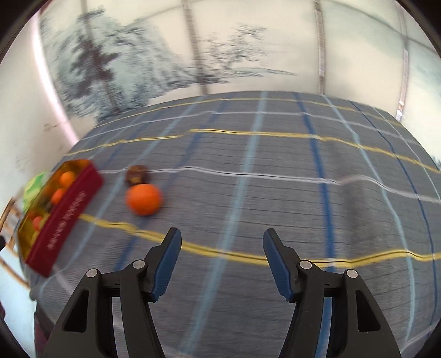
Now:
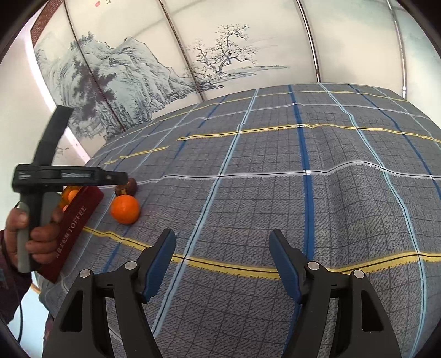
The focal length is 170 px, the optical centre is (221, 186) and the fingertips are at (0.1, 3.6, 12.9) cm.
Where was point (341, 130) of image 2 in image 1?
[348, 147]
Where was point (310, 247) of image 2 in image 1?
[329, 242]
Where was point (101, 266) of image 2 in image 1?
[114, 262]
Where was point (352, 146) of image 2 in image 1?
[358, 162]
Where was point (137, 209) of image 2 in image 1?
[159, 200]
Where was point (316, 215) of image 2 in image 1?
[332, 217]
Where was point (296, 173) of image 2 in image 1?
[314, 180]
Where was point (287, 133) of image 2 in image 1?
[301, 142]
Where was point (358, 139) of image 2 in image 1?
[362, 156]
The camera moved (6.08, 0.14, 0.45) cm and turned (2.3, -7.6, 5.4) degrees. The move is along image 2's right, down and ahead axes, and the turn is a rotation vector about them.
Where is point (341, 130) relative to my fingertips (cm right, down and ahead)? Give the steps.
Same point in image 1: (348, 147)
Lens distortion: too large to triangulate
Estimated depth ≈ 20.2 cm
Right of the camera ≈ 18.5 cm
Down from the camera ≈ -8.6 cm
Offset = (right, down, depth) − fingertips = (18.5, -8.6, 20.2) − (0.1, 3.6, 12.9) = (18.4, -12.2, 7.3) cm
If I closed now, would that point be between the fingertips? no
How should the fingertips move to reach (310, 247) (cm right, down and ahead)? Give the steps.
Same point in image 1: (329, 242)
Lens distortion: too large to triangulate
Estimated depth ≈ 11.4 cm
Right of the camera ≈ 7.0 cm
Down from the camera ≈ 4.8 cm
Offset = (right, down, depth) − fingertips = (7.0, 4.8, 11.4) − (0.1, 3.6, 12.9) = (6.9, 1.2, -1.5) cm
If I closed now, would that point be between the fingertips? no
